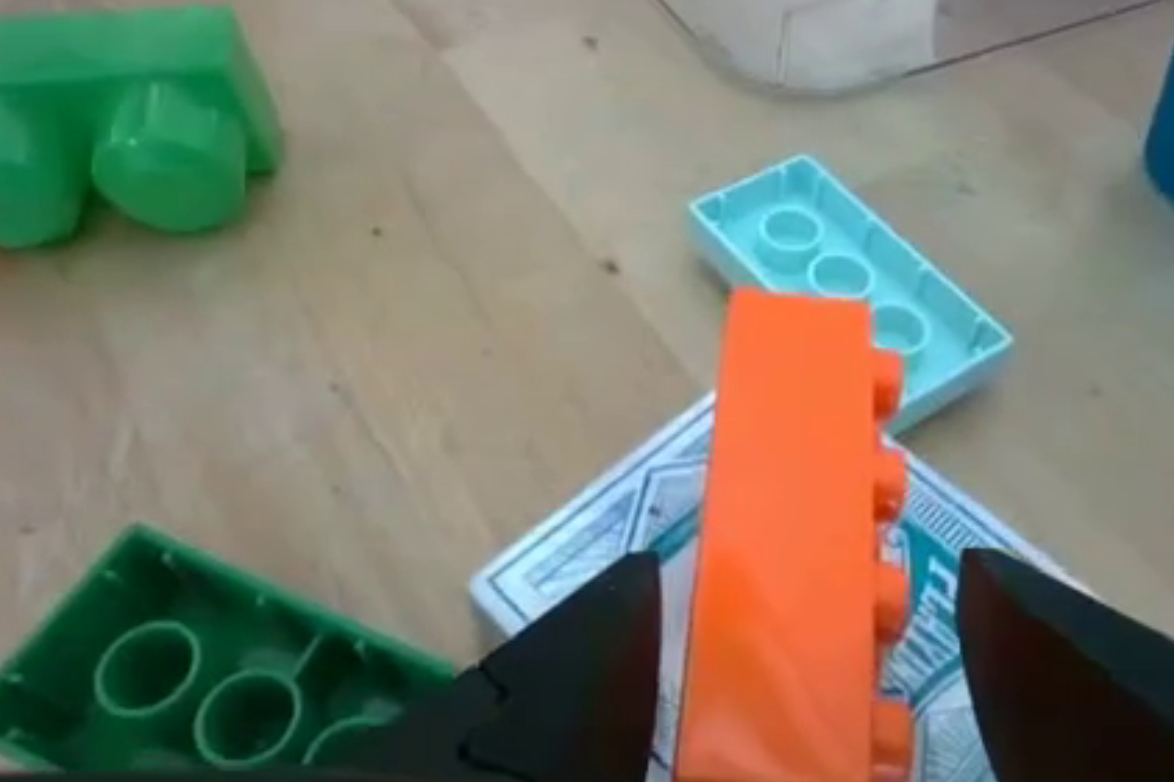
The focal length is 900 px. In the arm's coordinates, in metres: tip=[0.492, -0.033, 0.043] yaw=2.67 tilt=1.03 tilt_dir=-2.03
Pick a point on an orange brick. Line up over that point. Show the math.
Orange brick: pixel (785, 580)
Spot straight below the gripper: (807, 583)
Error right in the picture ≈ -0.004 m
Error up in the picture ≈ -0.006 m
Picture right, in the arm's axes = (cos(yaw), sin(yaw)) = (cos(2.67), sin(2.67)) = (-0.891, 0.454)
Picture up, in the arm's axes = (-sin(yaw), cos(yaw)) = (-0.454, -0.891)
Move = error right * picture right + error up * picture up = -0.004 * (-0.891, 0.454) + (-0.006) * (-0.454, -0.891) = (0.006, 0.004) m
Target = tip + move = (0.492, -0.033) + (0.006, 0.004) = (0.498, -0.029) m
Length of the move = sqrt(0.006^2 + 0.004^2) = 0.007 m
Lined up already (within 0.02 m)? 0.007 < 0.02, so yes
